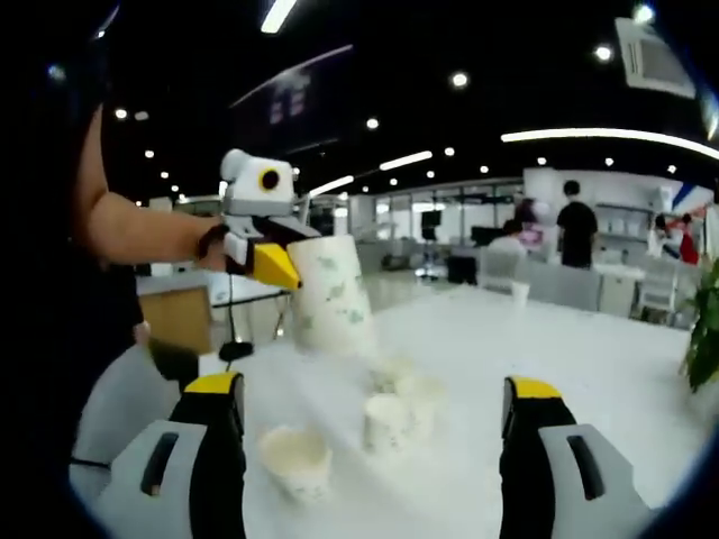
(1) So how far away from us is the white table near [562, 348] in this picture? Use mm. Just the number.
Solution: 467
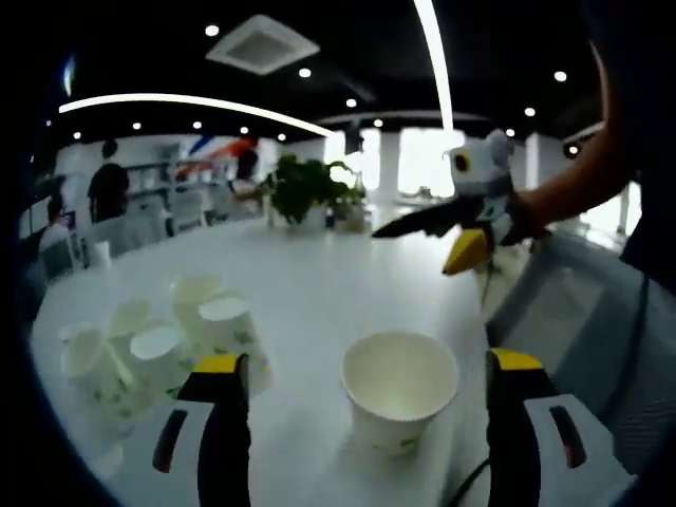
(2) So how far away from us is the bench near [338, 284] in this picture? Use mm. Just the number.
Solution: 415
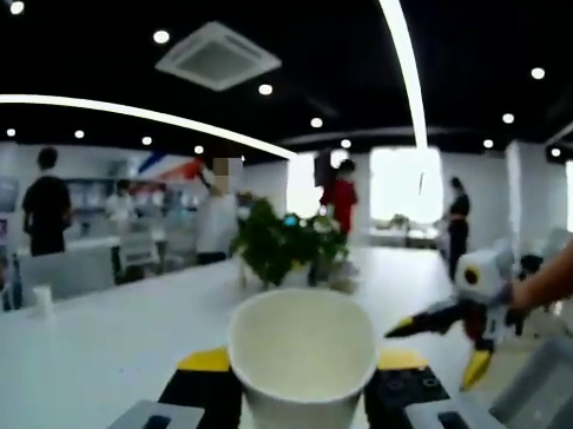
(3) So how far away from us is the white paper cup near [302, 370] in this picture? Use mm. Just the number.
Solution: 100
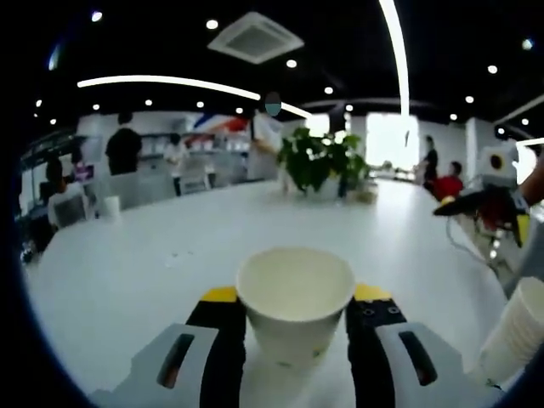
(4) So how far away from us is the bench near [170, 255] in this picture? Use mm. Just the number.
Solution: 291
